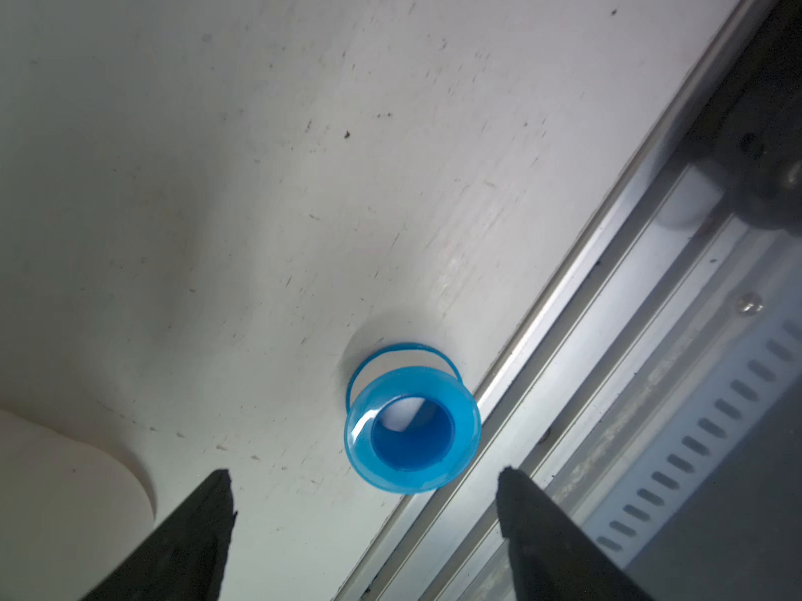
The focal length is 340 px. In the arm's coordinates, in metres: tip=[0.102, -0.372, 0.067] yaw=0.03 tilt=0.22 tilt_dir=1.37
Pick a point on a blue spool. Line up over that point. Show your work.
Blue spool: pixel (409, 456)
Spot straight below the gripper: (372, 415)
Gap right in the image ~ 0.015 m
Gap up in the image ~ -0.021 m
Image right, in the arm's axes = (cos(yaw), sin(yaw)) = (cos(0.03), sin(0.03)) = (1.000, 0.030)
Image up, in the arm's axes = (-sin(yaw), cos(yaw)) = (-0.030, 1.000)
Move = gap right * image right + gap up * image up = 0.015 * (1.000, 0.030) + (-0.021) * (-0.030, 1.000) = (0.016, -0.021) m
Target = tip + move = (0.102, -0.372) + (0.016, -0.021) = (0.118, -0.393) m
Length of the move = sqrt(0.016**2 + (-0.021)**2) = 0.026 m
Already lined up (within 0.02 m)? 0.026 >= 0.02, so no
